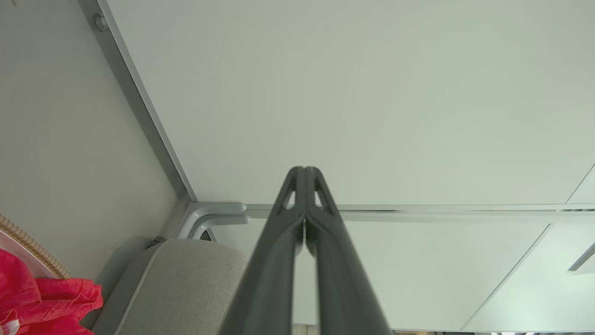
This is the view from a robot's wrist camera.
Input: What's the camera's distance to the clothing @ x=5, y=312 (inches)? Digits only.
Output: 10.9
Input: The clothing @ x=5, y=312 from point x=434, y=26, distance (inches)? Digits only.
Output: 32.1
Input: how far between point x=576, y=237 and point x=383, y=245
[inches] Digits only.
Output: 26.8
Input: Depth estimate for point x=383, y=245, please. [inches] Digits only.
Output: 39.2
Input: So how far away from us is point x=72, y=72 in this picture (inches)? Digits only.
Output: 22.8
Input: How far from the camera would you say point x=331, y=127 is (inches)? Digits only.
Output: 28.4
Input: How do point x=588, y=86 and point x=576, y=237 compare, which is closer to the camera?
Output: point x=588, y=86
